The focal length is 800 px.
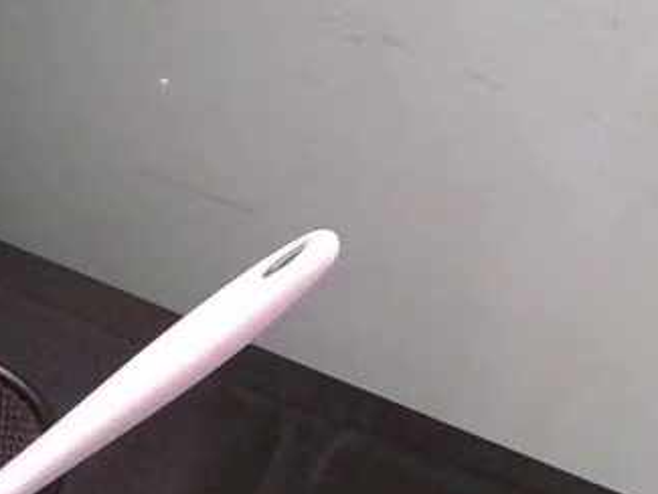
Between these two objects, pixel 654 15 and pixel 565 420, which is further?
pixel 565 420

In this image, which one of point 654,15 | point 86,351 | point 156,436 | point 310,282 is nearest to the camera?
point 310,282

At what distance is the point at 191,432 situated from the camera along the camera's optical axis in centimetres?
36.1

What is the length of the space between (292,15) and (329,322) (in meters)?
0.282

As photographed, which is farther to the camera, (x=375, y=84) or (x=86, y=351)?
(x=375, y=84)

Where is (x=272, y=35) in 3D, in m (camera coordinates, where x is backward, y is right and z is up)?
(-0.698, -0.049, 0.179)

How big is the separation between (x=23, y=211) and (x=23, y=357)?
1.626ft

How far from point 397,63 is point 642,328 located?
12.13 inches

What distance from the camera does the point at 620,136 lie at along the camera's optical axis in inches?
25.35

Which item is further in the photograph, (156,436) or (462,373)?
(462,373)

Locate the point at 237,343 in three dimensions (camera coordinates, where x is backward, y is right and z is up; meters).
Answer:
(-0.147, -0.017, -0.018)

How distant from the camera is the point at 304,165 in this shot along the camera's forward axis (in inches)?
28.59

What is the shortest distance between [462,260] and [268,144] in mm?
203

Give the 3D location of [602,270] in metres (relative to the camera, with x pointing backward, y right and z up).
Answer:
(-0.681, 0.232, -0.021)

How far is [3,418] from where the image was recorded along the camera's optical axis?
20.1cm

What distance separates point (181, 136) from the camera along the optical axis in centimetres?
75.3

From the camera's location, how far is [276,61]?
705 mm

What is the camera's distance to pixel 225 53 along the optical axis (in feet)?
2.344

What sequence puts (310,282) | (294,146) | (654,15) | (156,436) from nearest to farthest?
(310,282) → (156,436) → (654,15) → (294,146)

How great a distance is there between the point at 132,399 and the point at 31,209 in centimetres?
73.3

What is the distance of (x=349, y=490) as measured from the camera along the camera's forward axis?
351 mm

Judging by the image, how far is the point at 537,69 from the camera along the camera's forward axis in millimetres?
646

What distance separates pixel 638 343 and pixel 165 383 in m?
0.624
